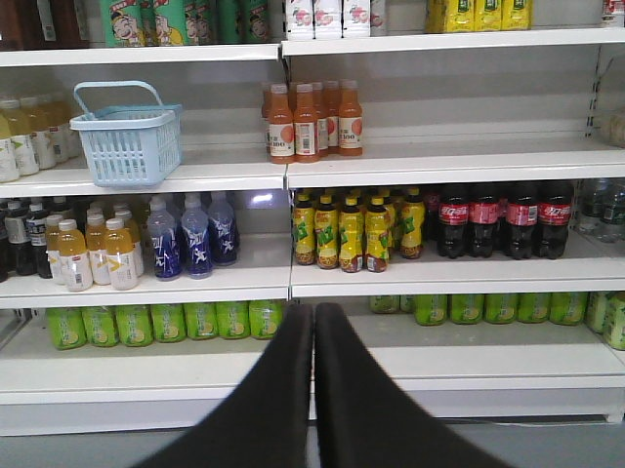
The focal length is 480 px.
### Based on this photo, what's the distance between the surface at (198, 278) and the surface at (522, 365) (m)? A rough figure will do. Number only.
0.9

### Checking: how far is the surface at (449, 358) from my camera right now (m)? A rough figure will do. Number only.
1.3

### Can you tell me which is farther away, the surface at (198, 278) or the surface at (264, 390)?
surface at (198, 278)

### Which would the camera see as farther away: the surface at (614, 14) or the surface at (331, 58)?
surface at (331, 58)

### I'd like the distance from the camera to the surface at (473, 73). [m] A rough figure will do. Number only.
1.4

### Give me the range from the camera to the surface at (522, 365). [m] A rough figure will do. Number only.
1.3

